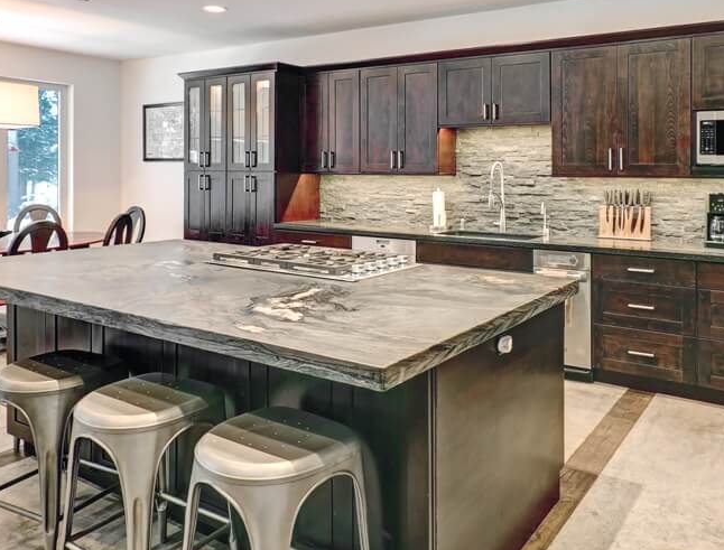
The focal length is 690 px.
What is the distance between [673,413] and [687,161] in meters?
1.54

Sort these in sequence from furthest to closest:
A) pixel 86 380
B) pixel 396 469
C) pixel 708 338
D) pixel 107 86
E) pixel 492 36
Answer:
1. pixel 107 86
2. pixel 492 36
3. pixel 708 338
4. pixel 86 380
5. pixel 396 469

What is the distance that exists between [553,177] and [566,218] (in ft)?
1.04

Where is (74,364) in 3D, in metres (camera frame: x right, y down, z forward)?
(-1.01, 0.31, 2.38)

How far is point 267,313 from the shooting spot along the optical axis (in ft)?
6.46

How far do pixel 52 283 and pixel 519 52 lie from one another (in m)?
3.58

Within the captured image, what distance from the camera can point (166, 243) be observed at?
3.85m

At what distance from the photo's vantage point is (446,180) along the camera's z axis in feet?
18.3

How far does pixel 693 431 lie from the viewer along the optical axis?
3.60m

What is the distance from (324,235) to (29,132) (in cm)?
371

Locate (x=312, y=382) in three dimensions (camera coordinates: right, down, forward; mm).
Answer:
(-152, 326, 2082)

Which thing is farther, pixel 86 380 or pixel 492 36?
pixel 492 36

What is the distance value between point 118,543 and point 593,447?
7.27ft

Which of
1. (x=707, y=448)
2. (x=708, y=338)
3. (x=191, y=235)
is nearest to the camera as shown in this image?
(x=707, y=448)

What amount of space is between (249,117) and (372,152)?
116cm

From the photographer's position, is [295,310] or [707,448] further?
[707,448]

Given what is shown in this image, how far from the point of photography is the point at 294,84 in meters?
5.90

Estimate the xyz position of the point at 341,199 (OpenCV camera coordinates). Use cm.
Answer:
(-19, -68, 624)

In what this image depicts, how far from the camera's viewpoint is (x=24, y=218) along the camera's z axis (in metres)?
6.37

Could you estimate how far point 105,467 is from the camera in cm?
265

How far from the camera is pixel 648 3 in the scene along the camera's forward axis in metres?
4.67

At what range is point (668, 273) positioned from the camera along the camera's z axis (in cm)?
409

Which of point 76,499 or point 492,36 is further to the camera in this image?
point 492,36
